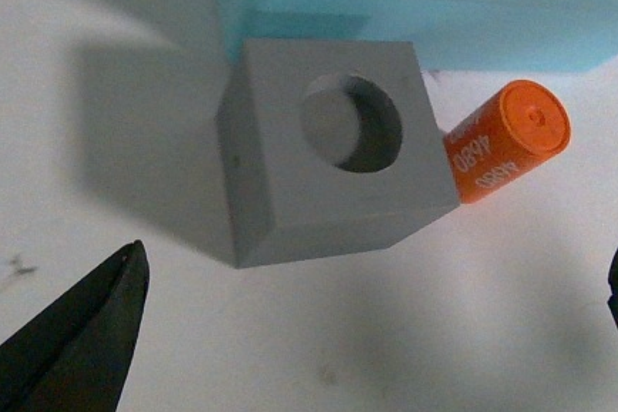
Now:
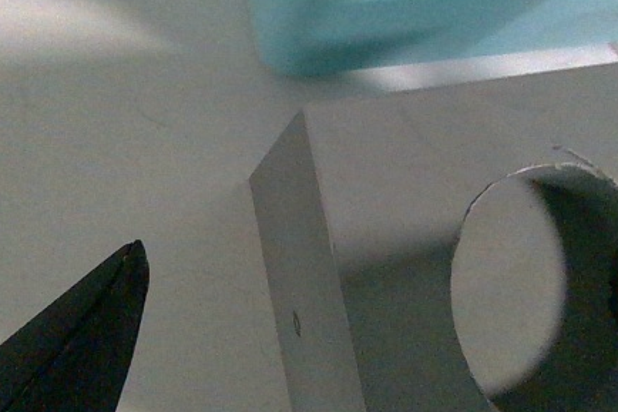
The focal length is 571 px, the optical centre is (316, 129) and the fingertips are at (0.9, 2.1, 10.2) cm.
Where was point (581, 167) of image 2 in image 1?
[362, 77]
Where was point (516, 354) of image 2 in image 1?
[338, 153]
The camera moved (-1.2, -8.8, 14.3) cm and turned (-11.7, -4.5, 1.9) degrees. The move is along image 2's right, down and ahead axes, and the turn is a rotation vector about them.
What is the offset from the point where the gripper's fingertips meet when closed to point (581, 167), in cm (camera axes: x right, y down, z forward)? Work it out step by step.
In image 1: (362, 77)
Lens distortion: small
Without the rotation = (362, 77) rotated by (11.7, 4.5, -1.9) degrees = (407, -48)
Shift in y = -48 - 167 = -215 px
Pixels from centre = -48 - 129 = -177 px
Depth = (focal length * move down - pixels from centre * move ahead) / shift = (571 * (-8.8) - (-177) * 14.3) / (-215) = (-5024.8 - (-2531.1)) / (-215) = -2493.7 / (-215) = 11.6 cm
Right of the camera = (x - centre x) * depth / focal length = (581 - 316) * 11.6 / 571 = 5.4 cm
Down from the camera = (y - centre y) * depth / focal length = (167 - 129) * 11.6 / 571 = 0.8 cm
From the fingertips = (right, down, depth) - fingertips = (5.4, 0.8, 11.6) - (0.9, 2.1, 10.2) = (4.5, -1.3, 1.4) cm
Between the fingers? no
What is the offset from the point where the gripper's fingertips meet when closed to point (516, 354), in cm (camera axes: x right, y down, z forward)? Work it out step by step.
In image 1: (338, 153)
Lens distortion: small
Without the rotation = (338, 153) rotated by (11.7, 4.5, -1.9) degrees = (383, 34)
Shift in y = 34 - 354 = -320 px
Pixels from centre = 34 - 129 = -95 px
Depth = (focal length * move down - pixels from centre * move ahead) / shift = (571 * (-8.8) - (-95) * 14.3) / (-320) = (-5024.8 - (-1358.5)) / (-320) = -3666.3 / (-320) = 11.5 cm
Right of the camera = (x - centre x) * depth / focal length = (516 - 316) * 11.5 / 571 = 4.0 cm
Down from the camera = (y - centre y) * depth / focal length = (354 - 129) * 11.5 / 571 = 4.5 cm
From the fingertips = (right, down, depth) - fingertips = (4.0, 4.5, 11.5) - (0.9, 2.1, 10.2) = (3.1, 2.4, 1.3) cm
Between the fingers? no
